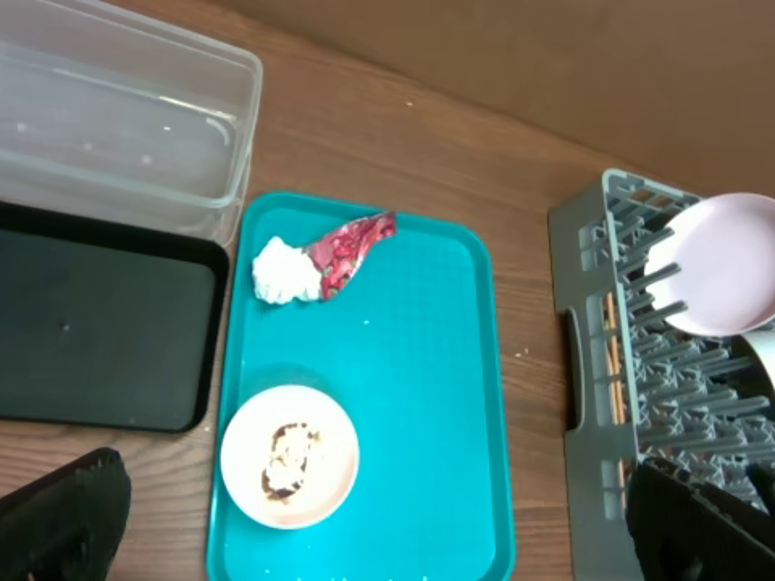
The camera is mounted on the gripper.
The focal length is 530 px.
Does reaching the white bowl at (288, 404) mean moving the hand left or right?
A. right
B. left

B. left

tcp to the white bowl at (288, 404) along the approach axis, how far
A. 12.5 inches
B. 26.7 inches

A. 12.5 inches

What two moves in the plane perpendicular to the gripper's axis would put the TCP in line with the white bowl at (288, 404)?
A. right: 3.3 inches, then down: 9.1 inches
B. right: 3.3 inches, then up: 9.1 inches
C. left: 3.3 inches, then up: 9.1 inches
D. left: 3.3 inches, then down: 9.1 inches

D. left: 3.3 inches, then down: 9.1 inches

